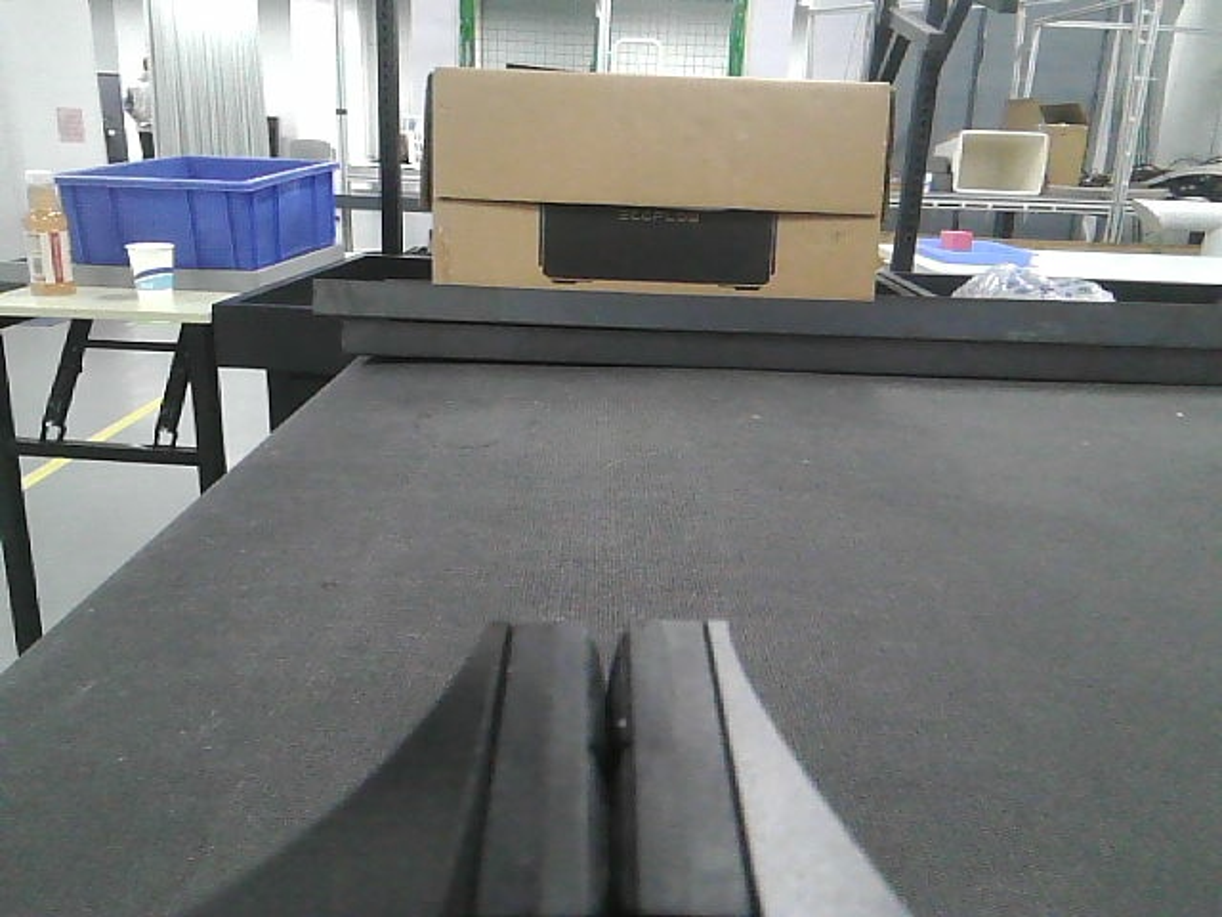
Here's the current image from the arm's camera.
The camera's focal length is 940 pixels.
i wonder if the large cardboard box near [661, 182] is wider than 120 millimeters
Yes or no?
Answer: yes
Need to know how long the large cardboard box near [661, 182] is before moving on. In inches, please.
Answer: 17.7 inches
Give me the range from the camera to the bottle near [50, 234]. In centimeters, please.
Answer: 140.7 centimeters
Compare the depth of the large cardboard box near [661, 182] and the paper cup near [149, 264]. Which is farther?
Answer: the paper cup
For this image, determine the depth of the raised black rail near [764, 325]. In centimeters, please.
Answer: 93.9 centimeters
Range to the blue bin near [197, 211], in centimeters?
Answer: 143.4 centimeters
